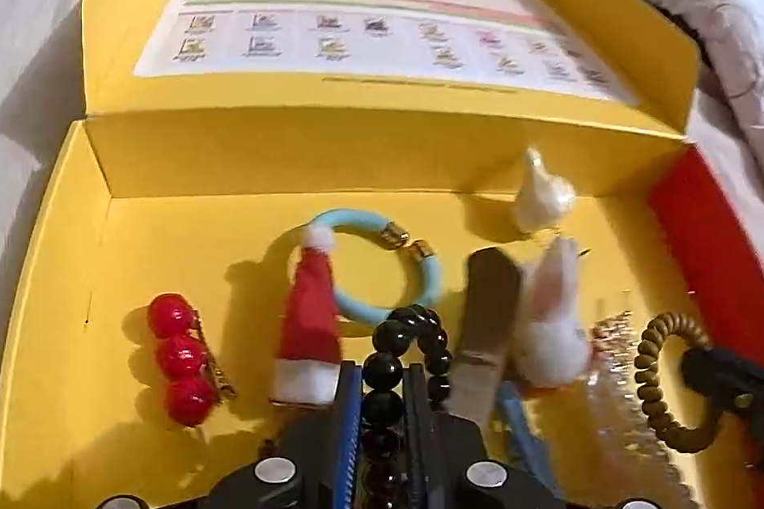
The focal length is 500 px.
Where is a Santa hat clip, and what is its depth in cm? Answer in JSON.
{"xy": [307, 366], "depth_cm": 16.9}
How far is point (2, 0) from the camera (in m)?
0.291
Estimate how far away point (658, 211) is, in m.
0.280
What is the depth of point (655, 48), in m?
0.263
